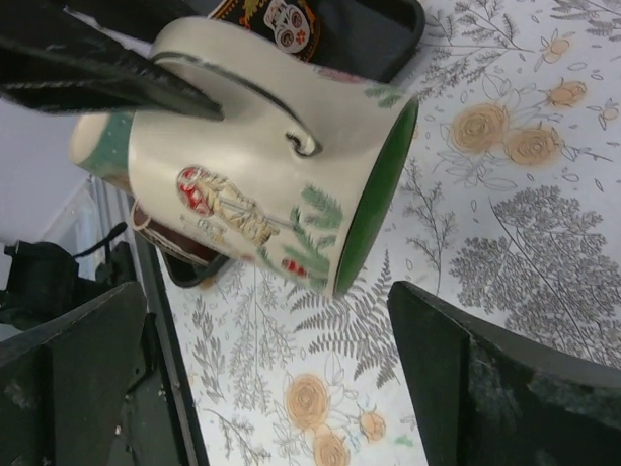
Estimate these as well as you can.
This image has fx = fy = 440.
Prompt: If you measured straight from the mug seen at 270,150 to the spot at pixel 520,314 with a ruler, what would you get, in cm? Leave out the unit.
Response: 18.9

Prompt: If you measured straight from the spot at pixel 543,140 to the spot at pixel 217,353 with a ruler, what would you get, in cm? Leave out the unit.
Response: 31.2

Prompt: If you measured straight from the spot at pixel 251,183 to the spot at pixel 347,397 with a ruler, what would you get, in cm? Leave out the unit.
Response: 20.1

